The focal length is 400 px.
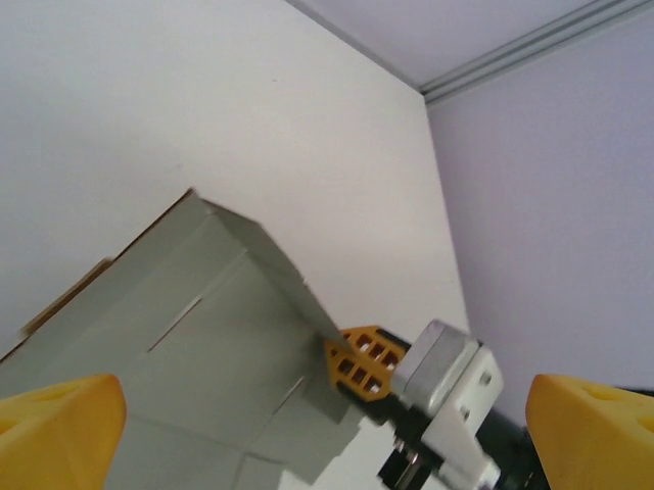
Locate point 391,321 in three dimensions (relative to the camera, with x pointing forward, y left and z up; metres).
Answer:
(0.492, -0.084, -0.093)

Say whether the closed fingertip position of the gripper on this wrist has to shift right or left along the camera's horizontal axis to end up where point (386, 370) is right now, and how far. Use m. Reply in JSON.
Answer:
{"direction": "right", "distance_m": 0.035}

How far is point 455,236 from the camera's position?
0.714 m

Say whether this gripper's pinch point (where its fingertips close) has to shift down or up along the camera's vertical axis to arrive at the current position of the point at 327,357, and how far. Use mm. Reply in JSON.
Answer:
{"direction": "down", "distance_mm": 40}

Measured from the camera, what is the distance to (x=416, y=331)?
0.533 metres

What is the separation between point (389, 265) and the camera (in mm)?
516

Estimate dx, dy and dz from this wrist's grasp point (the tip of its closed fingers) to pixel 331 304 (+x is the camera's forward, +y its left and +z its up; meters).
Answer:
(0.319, -0.007, -0.027)

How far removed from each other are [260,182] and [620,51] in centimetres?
56.8

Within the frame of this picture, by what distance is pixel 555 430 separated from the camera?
8.3 cm

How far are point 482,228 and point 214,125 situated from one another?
506 mm

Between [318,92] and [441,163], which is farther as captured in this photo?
[441,163]

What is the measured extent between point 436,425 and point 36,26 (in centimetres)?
32.3

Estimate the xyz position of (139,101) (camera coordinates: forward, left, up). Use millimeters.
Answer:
(292, 135, 105)

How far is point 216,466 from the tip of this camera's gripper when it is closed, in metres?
0.220

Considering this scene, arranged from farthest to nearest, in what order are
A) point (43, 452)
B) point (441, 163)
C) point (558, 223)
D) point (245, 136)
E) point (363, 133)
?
1. point (441, 163)
2. point (558, 223)
3. point (363, 133)
4. point (245, 136)
5. point (43, 452)

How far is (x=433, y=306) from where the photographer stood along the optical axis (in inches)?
23.09

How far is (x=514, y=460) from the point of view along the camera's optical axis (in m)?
0.209

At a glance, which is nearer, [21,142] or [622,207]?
[21,142]

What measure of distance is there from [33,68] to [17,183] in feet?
0.245

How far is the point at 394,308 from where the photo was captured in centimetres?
50.5

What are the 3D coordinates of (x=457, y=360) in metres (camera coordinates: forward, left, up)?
(0.173, -0.058, -0.050)

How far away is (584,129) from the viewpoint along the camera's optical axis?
59.3 cm

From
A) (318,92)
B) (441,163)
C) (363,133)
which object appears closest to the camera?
(318,92)

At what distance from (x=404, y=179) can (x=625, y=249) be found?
324 millimetres

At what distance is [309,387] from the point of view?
29.1cm

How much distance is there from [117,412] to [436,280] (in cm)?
56.8

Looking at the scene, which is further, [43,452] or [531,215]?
[531,215]
